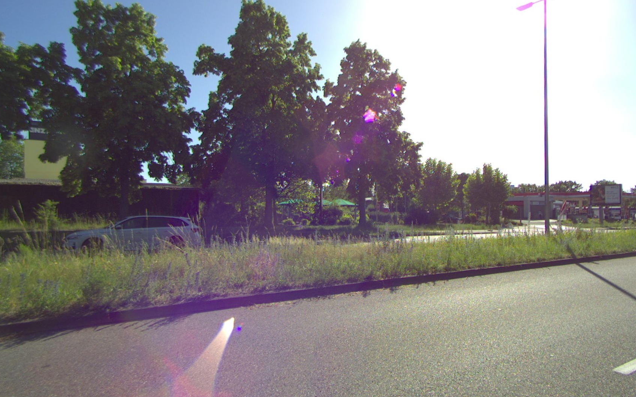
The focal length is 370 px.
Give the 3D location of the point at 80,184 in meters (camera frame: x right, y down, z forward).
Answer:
(-15.15, -0.85, 23.41)

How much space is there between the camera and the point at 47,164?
140ft

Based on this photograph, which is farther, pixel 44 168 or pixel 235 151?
pixel 44 168

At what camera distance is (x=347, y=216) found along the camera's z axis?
40563 mm

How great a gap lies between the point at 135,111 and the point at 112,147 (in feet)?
11.7

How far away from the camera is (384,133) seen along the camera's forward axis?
31.9m

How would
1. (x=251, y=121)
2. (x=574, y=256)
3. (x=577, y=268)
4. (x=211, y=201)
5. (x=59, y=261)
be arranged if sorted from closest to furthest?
(x=59, y=261), (x=577, y=268), (x=574, y=256), (x=251, y=121), (x=211, y=201)

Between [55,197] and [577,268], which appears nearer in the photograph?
[577,268]

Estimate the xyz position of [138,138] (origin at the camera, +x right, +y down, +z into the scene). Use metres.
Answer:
(-11.44, -3.67, 23.43)

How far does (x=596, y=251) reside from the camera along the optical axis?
11782 mm

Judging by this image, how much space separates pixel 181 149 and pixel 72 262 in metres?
18.2

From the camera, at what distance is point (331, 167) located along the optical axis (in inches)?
1265

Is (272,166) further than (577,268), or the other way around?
(272,166)

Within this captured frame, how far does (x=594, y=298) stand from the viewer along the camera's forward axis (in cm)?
619

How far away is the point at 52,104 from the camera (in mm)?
21969

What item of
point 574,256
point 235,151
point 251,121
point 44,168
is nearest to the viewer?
point 574,256

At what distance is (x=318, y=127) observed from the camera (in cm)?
2903

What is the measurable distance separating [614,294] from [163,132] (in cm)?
2003

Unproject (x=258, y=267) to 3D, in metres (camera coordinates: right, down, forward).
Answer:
(-1.08, 1.20, 6.68)

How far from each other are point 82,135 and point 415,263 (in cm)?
2017

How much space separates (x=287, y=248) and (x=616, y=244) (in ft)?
39.9

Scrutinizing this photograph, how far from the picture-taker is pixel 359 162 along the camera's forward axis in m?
29.5

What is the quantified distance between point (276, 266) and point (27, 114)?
22.7 metres
